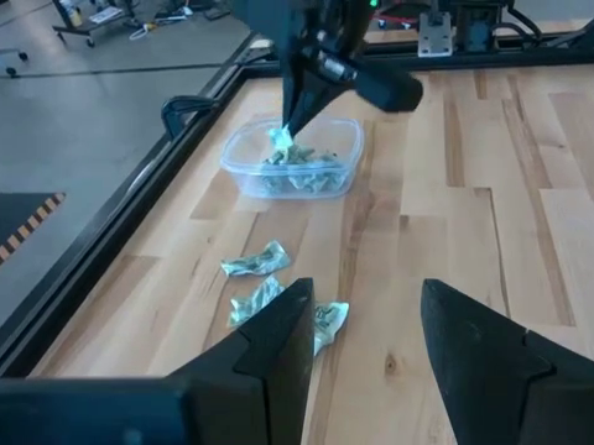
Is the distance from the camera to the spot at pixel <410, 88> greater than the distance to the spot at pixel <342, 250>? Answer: No
